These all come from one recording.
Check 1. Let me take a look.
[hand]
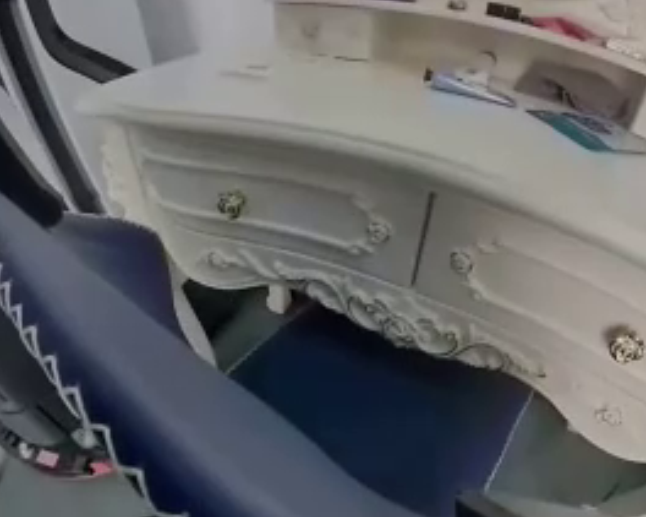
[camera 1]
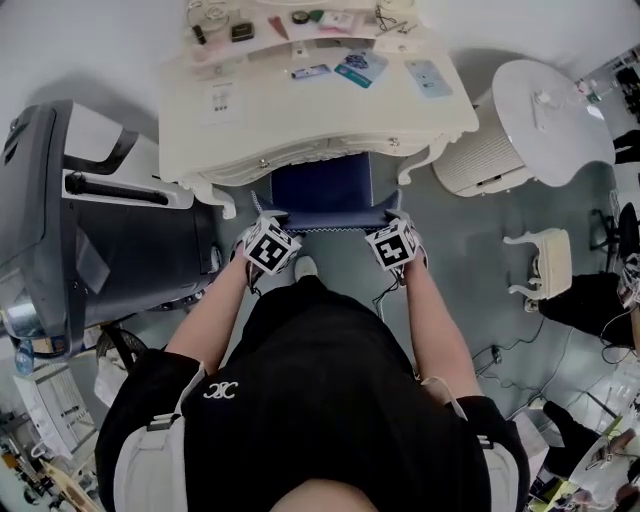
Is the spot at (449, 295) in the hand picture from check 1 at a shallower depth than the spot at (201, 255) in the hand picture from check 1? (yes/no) yes
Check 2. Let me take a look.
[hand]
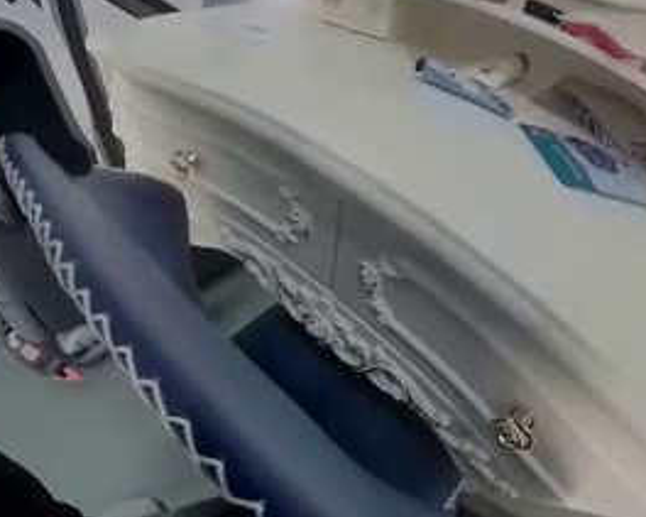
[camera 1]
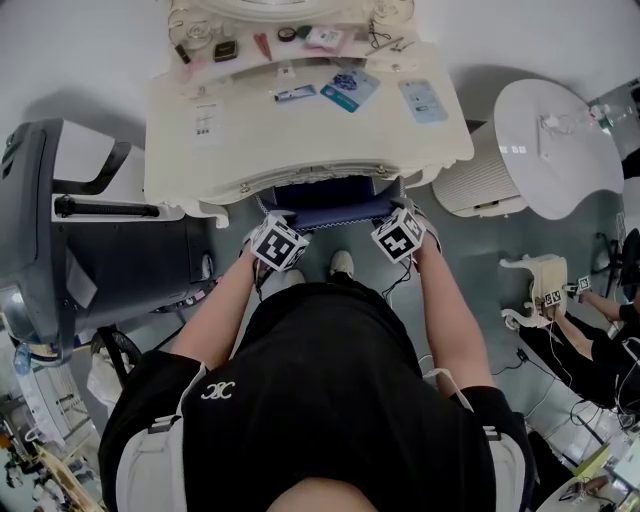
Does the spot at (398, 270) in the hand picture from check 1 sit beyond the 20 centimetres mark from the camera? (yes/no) yes
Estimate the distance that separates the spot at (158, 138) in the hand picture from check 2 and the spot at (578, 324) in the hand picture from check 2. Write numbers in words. forty-six centimetres
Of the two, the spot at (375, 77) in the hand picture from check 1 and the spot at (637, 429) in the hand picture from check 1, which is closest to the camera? the spot at (637, 429) in the hand picture from check 1
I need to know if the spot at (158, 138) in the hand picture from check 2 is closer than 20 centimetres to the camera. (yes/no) no
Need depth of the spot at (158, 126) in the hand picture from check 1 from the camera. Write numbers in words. thirty-nine centimetres
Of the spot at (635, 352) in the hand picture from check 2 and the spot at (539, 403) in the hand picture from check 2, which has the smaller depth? the spot at (635, 352) in the hand picture from check 2
